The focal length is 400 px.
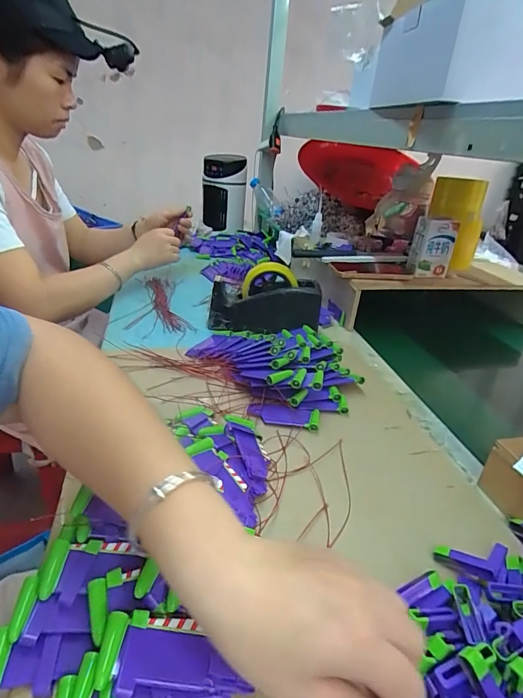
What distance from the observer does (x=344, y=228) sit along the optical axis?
3.433 feet

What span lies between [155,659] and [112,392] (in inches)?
6.50

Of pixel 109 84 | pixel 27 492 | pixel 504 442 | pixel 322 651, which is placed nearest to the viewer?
pixel 322 651

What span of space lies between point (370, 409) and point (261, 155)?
34.44 inches

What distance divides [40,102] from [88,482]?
2.150 feet

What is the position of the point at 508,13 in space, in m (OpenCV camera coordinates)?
(0.270, -0.367, 0.442)

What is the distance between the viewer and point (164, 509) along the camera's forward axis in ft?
0.744

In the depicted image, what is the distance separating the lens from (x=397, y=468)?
0.450m

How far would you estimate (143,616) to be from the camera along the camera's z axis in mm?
258

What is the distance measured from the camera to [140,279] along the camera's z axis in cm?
84.4

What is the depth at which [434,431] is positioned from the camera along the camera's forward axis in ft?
1.656

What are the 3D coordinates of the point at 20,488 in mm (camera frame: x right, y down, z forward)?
(-747, 433, 1251)

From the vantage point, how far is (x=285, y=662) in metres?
0.190

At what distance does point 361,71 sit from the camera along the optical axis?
816 mm

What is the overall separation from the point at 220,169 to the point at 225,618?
1061 millimetres

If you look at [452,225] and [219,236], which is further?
[219,236]

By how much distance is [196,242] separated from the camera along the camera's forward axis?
1.081 m

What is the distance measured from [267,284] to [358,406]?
0.865ft

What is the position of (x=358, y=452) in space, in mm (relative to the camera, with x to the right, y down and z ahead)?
(113, 120, 467)

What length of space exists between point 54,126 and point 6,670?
0.737 metres

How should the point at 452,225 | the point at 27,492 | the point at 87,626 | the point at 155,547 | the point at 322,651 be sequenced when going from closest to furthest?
1. the point at 322,651
2. the point at 155,547
3. the point at 87,626
4. the point at 452,225
5. the point at 27,492

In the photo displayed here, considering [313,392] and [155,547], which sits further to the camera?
[313,392]

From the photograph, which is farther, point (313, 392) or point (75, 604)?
point (313, 392)
